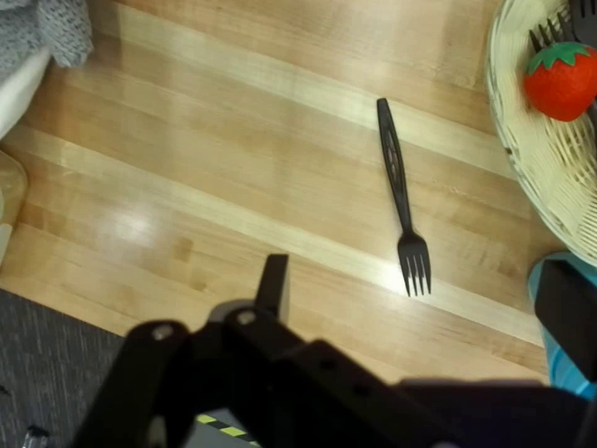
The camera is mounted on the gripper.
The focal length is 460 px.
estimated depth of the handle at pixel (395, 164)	14.2 in
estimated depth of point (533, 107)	12.3 in
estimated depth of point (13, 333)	84.7 in
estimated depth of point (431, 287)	15.7 in
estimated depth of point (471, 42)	12.6 in
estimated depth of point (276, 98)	14.7 in
